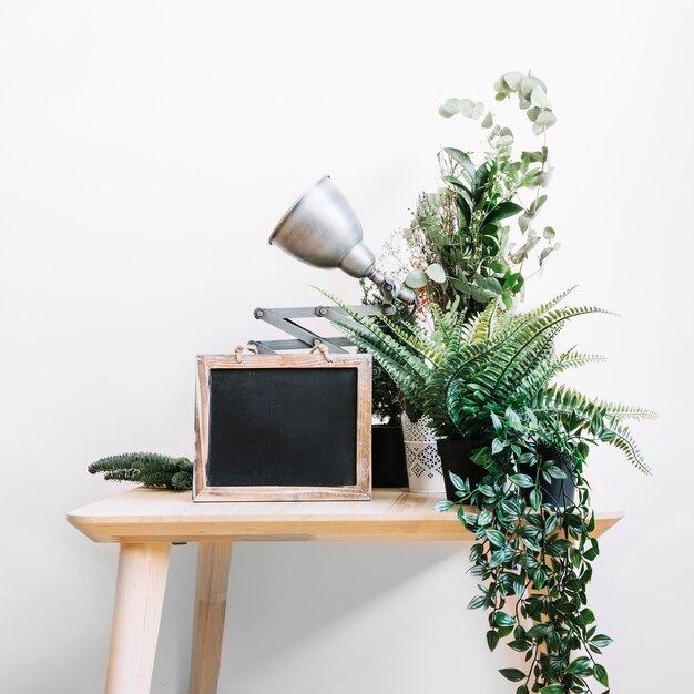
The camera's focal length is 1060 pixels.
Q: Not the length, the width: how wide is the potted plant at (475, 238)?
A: 23.2 centimetres
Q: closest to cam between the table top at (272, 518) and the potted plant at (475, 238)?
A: The table top
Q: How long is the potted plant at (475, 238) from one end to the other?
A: 72.9 centimetres
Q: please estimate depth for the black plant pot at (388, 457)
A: 181.4 centimetres
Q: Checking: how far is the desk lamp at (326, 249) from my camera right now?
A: 177.2 centimetres
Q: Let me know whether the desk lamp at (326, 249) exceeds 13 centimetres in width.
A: Yes
